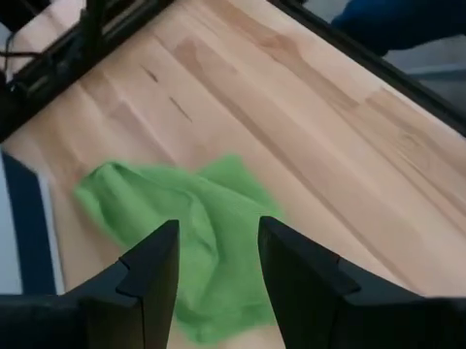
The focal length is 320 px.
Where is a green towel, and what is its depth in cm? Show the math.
Location: (132, 197)
Endpoints: (147, 165), (273, 321)
Size in pixels = sqrt((273 - 147)**2 + (321 - 165)**2) = 201 px
Actual size ~ 19.3 cm
Distance from the camera = focal length * actual size / size in pixels = 320 * 19.3 / 201 = 30.7 cm
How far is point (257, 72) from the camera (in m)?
0.381
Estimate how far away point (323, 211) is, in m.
0.306
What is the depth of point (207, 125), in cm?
37.4
